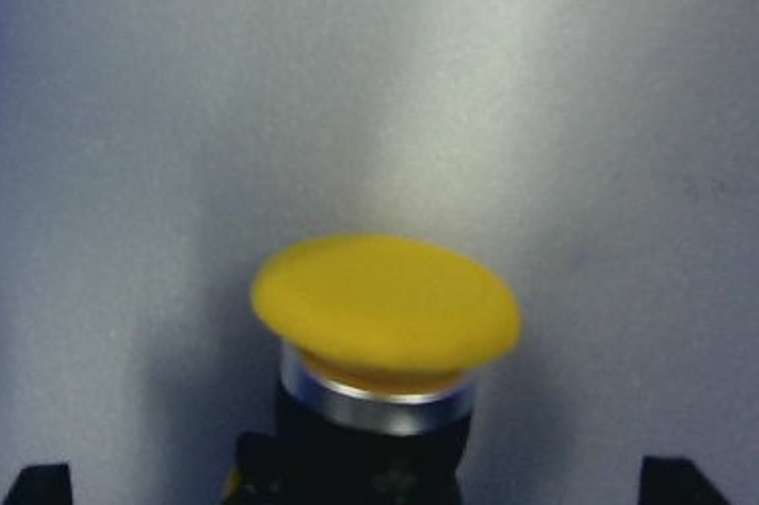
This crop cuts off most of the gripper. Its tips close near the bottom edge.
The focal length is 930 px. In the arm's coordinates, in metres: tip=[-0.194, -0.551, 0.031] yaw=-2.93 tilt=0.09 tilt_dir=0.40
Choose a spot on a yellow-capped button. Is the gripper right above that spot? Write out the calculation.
Yellow-capped button: at (385, 329)
Going straight down, the gripper lands at: (350, 483)
Offset right in the image ≈ 0.006 m
Offset up in the image ≈ 0.037 m
Image right, in the arm's axes = (cos(yaw), sin(yaw)) = (cos(-2.93), sin(-2.93)) = (-0.978, -0.210)
Image up, in the arm's axes = (-sin(yaw), cos(yaw)) = (0.210, -0.978)
Move = offset right × image right + offset up × image up = 0.006 × (-0.978, -0.210) + 0.037 × (0.210, -0.978) = (0.002, -0.037) m
New position = tip + move = (-0.194, -0.551) + (0.002, -0.037) = (-0.192, -0.588) m
Distance to move = √(0.002² + (-0.037)²) = 0.037 m
Lined up (within 0.02 m)? 0.037 ≥ 0.02, so no
